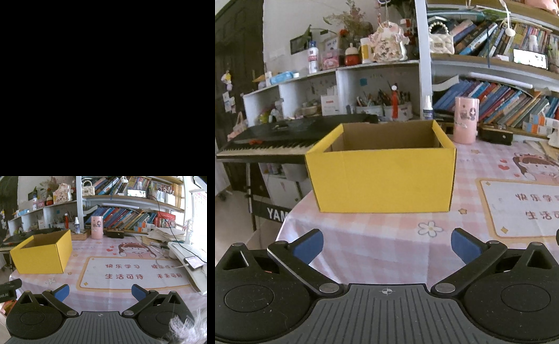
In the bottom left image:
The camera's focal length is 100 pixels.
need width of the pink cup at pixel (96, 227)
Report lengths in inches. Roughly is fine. 3 inches
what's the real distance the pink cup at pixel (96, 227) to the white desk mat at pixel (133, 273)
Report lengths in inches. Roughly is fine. 16 inches
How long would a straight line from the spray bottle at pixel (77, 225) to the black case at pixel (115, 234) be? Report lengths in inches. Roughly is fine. 11 inches
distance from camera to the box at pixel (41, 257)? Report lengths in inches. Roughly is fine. 12 inches
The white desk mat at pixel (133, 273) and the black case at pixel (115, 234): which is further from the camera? the black case
